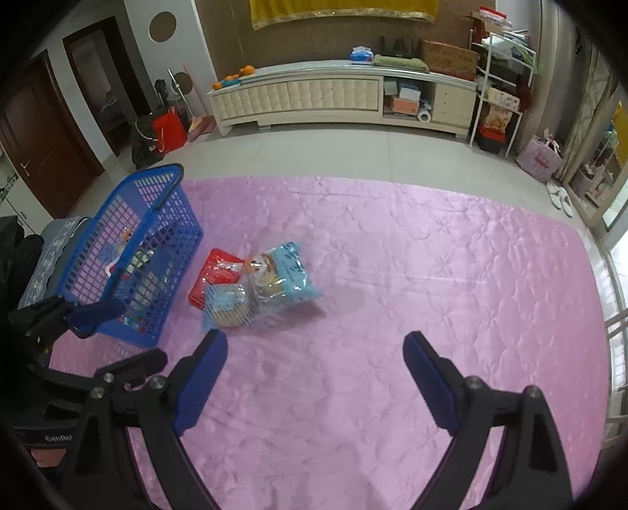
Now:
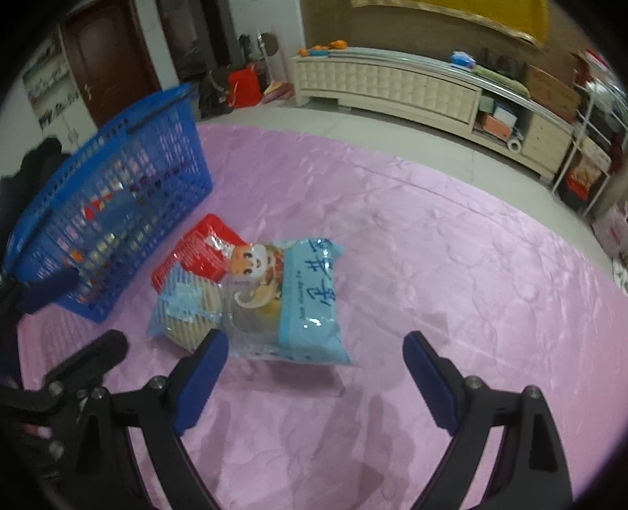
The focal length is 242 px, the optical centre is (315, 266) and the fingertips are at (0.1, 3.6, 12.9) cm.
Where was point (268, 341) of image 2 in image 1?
[280, 297]
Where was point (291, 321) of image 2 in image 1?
[288, 283]
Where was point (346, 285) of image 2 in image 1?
[308, 263]
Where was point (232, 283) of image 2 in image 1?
[251, 277]
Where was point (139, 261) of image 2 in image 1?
[170, 296]
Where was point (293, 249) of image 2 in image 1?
[275, 252]
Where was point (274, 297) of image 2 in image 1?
[275, 276]
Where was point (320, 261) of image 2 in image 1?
[291, 253]
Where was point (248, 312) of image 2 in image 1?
[265, 287]
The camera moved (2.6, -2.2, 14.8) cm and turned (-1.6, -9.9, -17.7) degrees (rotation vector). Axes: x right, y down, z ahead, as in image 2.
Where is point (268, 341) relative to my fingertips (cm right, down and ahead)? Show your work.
Same point in image 1: (280, 297)
Lens distortion: small
With the camera's turn undone = (280, 297) rotated by (1.6, 9.9, 17.7) degrees = (315, 284)
Parallax in y = 284 - 341 = -57 px
Pixels from centre = 284 - 266 = 18 px
Depth = (focal length * move down - pixels from centre * move ahead) / parallax = (242 * (-2.2) - 18 * 14.8) / (-57) = (-532.4 - 266.4) / (-57) = -798.8 / (-57) = 14.0 cm
Right of the camera ~ -2.9 cm
Down from the camera ~ 4.6 cm
Offset = (right, down, depth) - fingertips = (-2.9, 4.6, 14.0) - (0.1, 3.6, 12.9) = (-3.0, 1.0, 1.1) cm
Between the fingers? maybe
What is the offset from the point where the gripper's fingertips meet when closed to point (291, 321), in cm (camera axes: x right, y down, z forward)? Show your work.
Same point in image 1: (288, 283)
Lens distortion: small
With the camera's turn undone = (288, 283) rotated by (1.6, 9.9, 17.7) degrees = (326, 274)
Parallax in y = 274 - 321 = -47 px
Pixels from centre = 274 - 266 = 8 px
Depth = (focal length * move down - pixels from centre * move ahead) / parallax = (242 * (-2.2) - 8 * 14.8) / (-47) = (-532.4 - 118.4) / (-47) = -650.8 / (-47) = 13.8 cm
Right of the camera = (x - centre x) * depth / focal length = (291 - 315) * 13.8 / 242 = -1.4 cm
Down from the camera = (y - centre y) * depth / focal length = (321 - 266) * 13.8 / 242 = 3.1 cm
Offset = (right, down, depth) - fingertips = (-1.4, 3.1, 13.8) - (0.1, 3.6, 12.9) = (-1.5, -0.5, 0.9) cm
Between the fingers? maybe
